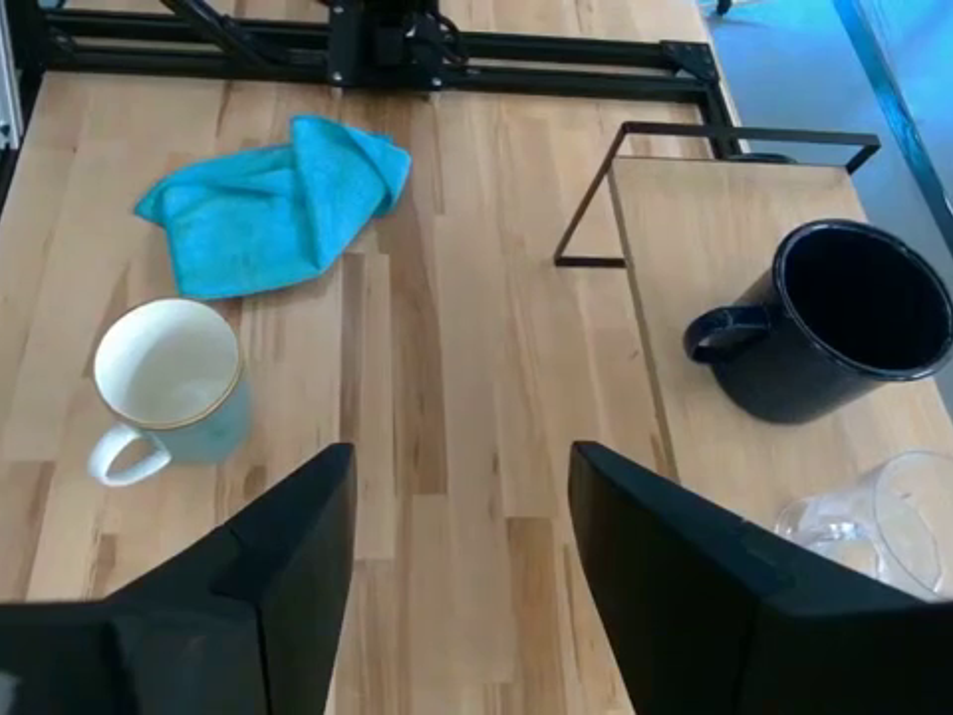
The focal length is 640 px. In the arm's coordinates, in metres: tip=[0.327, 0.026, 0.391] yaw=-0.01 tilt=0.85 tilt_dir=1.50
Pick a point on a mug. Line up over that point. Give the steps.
Mug: pixel (844, 324)
Going straight down, the gripper lands at: (382, 646)
Gap right in the picture ~ 0.276 m
Gap up in the picture ~ 0.172 m
Picture right, in the arm's axes = (cos(yaw), sin(yaw)) = (cos(-0.01), sin(-0.01)) = (1.000, -0.010)
Picture up, in the arm's axes = (-sin(yaw), cos(yaw)) = (0.010, 1.000)
Move = gap right * picture right + gap up * picture up = 0.276 * (1.000, -0.010) + 0.172 * (0.010, 1.000) = (0.278, 0.169) m
New position = tip + move = (0.327, 0.026) + (0.278, 0.169) = (0.605, 0.195) m
Distance to move = sqrt(0.278**2 + 0.169**2) = 0.325 m
Lined up already (within 0.02 m)? 0.325 >= 0.02, so no
